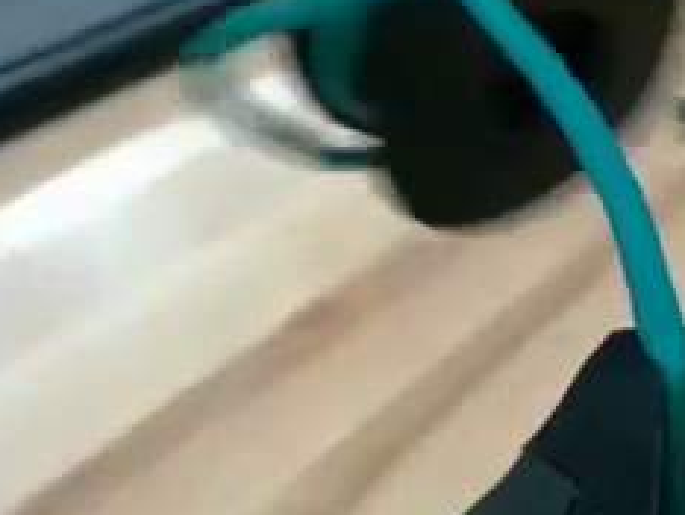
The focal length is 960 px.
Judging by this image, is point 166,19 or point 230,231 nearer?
point 230,231

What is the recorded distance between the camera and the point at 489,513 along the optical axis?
0.07m

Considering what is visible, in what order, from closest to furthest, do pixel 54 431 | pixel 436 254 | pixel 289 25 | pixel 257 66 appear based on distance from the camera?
pixel 289 25, pixel 54 431, pixel 436 254, pixel 257 66

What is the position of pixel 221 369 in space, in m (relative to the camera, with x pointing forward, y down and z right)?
(0.290, 0.032, -0.033)

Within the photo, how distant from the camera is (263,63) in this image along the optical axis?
15.65 inches

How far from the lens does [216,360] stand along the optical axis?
0.959ft

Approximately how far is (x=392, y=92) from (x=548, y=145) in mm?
30

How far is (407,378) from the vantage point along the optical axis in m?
0.28

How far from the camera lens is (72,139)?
376mm

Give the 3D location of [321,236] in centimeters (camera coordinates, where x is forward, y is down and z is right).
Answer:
(32.4, -0.7, -0.5)

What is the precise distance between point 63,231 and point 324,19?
0.21 meters

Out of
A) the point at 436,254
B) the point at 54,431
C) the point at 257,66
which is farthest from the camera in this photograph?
the point at 257,66

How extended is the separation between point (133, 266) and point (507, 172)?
18.9 cm

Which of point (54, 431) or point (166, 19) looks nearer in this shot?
point (54, 431)

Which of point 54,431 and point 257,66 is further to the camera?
point 257,66

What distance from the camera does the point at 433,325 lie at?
0.956ft

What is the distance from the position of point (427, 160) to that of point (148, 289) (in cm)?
17.8

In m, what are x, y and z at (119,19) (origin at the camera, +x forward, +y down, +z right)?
(0.400, -0.094, -0.085)

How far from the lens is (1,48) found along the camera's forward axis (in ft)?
6.64

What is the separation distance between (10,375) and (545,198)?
18.9cm

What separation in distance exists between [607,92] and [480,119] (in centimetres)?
2.7

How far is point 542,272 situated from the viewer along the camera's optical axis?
11.85 inches

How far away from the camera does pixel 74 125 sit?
15.02 inches
